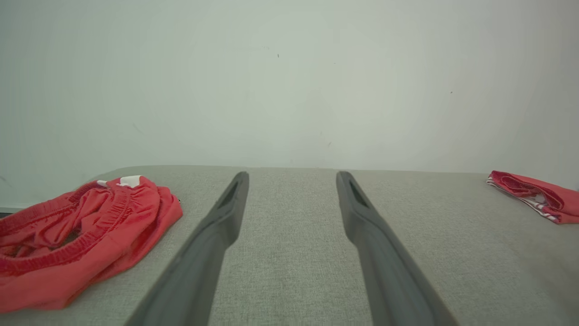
camera to the spot at pixel (60, 24) distance pls Answer: It's 51.5 cm away.
Which is the more faraway one, the spot at pixel (430, 91) or the spot at pixel (283, 199)? Answer: It would be the spot at pixel (430, 91).
Which is the more distant of the spot at pixel (178, 66) and the spot at pixel (279, 293)? Answer: That would be the spot at pixel (178, 66).
what depth is the spot at pixel (117, 72) at Answer: Roughly 56.9 cm.
quick q: the spot at pixel (305, 61) under 27 cm from the cam? Answer: No
Could you tell me how far apart the spot at pixel (117, 72) and the spot at pixel (283, 199) really are? Answer: I'd say 57.1 cm.
I want to know how far the spot at pixel (430, 91) is from the spot at pixel (178, 66). Answer: The distance is about 73.0 cm.
